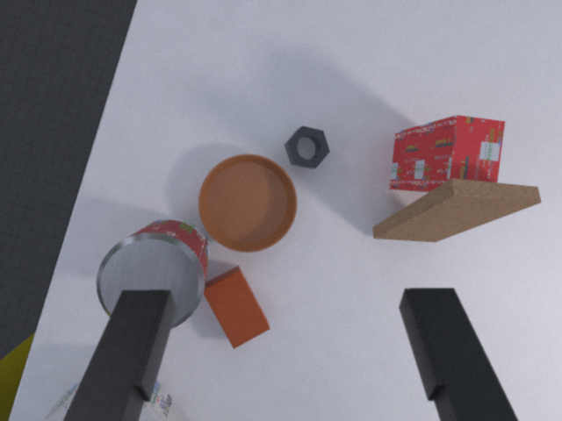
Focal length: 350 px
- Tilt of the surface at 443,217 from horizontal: 67 deg
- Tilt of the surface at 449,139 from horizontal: 90 deg
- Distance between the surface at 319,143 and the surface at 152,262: 20 cm
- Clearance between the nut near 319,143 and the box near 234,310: 12 cm
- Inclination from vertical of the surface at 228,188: 90 deg
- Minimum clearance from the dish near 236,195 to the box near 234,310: 2 cm
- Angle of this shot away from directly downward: 11 deg
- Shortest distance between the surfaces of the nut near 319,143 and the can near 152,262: 11 cm
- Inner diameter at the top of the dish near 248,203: 9 cm
